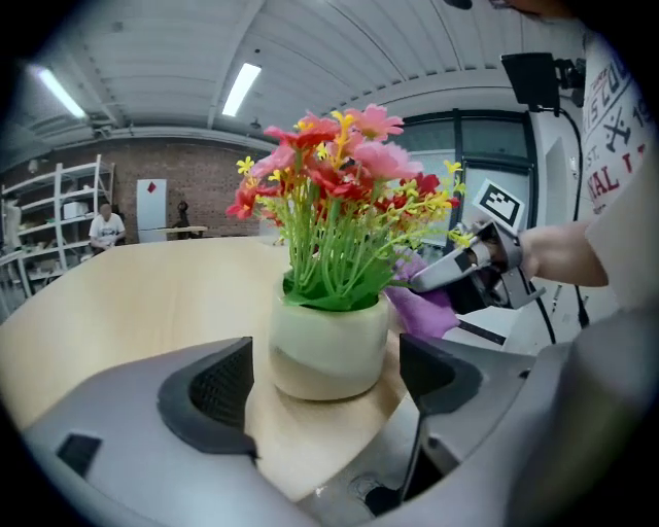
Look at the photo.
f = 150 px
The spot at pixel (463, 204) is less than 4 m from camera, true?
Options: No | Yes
Yes
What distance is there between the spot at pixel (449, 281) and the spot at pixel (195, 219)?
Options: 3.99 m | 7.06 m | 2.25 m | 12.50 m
3.99 m
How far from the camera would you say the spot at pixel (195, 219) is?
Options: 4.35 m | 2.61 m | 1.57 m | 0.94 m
2.61 m
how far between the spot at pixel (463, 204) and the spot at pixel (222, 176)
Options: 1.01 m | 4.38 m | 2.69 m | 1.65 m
4.38 m
